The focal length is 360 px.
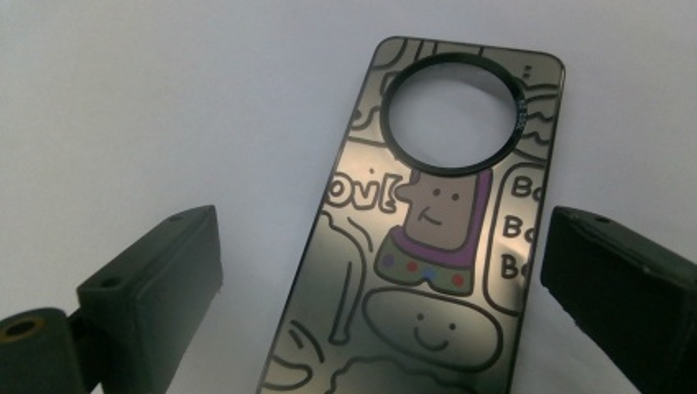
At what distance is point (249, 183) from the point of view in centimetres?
16.2

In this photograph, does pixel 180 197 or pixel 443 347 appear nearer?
pixel 443 347

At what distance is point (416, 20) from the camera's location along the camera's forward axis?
17.1 cm

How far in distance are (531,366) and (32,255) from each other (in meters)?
0.226

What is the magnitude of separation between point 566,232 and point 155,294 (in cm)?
9.0

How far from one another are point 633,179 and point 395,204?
0.087 metres

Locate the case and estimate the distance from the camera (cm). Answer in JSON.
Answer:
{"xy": [436, 222], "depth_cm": 13.2}

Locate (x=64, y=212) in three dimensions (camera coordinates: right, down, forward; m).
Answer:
(-0.143, 0.008, 0.180)

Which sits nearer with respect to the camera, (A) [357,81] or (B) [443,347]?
(B) [443,347]

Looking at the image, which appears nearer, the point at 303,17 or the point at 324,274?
the point at 324,274

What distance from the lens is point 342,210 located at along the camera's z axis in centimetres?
14.1

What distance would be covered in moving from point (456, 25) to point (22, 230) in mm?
238

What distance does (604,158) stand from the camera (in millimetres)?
134

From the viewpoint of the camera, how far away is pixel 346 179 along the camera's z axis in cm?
14.5

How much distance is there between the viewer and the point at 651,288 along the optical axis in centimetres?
6.4

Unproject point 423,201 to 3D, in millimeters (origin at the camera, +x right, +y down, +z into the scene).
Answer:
(28, 2, 135)

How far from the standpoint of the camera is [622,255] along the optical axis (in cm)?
7.0

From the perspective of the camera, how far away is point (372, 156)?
146 mm
